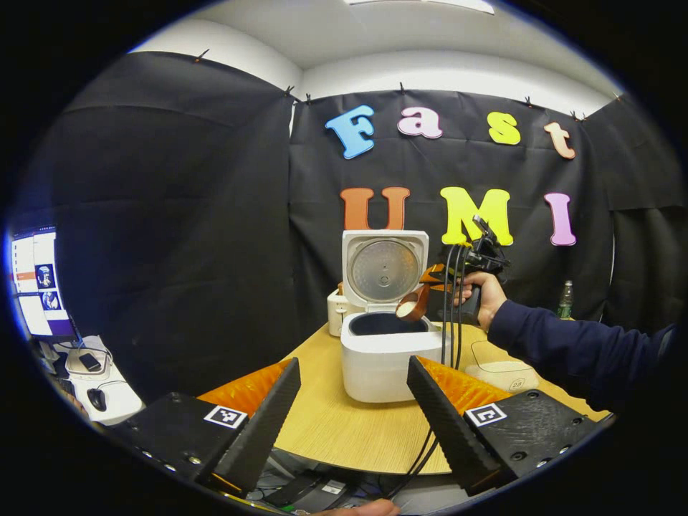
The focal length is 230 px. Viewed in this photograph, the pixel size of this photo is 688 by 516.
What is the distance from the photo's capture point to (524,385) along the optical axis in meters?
0.30

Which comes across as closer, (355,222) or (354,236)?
(354,236)

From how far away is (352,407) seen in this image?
37.3 centimetres

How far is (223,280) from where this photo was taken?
2.620ft

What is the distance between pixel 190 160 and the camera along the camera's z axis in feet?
2.05

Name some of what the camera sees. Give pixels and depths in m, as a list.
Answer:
- open rice cooker [384,355]: 0.341 m

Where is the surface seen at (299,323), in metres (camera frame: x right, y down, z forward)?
(-0.231, 0.382, 1.121)

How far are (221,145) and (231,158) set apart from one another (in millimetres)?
82

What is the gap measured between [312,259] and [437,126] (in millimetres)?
967

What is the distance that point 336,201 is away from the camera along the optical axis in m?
1.03

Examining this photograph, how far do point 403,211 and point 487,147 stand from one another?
572 millimetres

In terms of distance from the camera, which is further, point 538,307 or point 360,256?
point 538,307

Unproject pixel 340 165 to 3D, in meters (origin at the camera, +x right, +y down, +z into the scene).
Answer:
(-0.025, -0.507, 1.020)

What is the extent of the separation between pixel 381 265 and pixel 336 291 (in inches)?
10.18

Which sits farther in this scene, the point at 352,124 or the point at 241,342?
the point at 352,124

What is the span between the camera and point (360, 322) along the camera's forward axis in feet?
1.85

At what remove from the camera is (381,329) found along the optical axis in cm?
58.0

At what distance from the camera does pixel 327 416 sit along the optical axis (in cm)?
34.3
